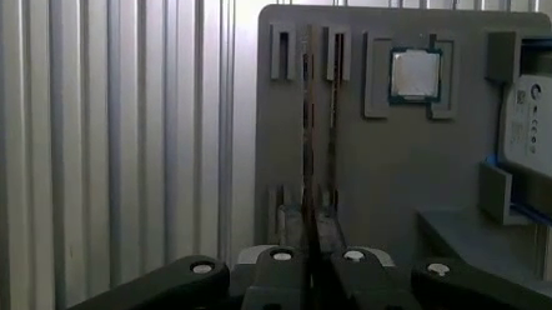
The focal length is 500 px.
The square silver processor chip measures 3.2 centimeters across.
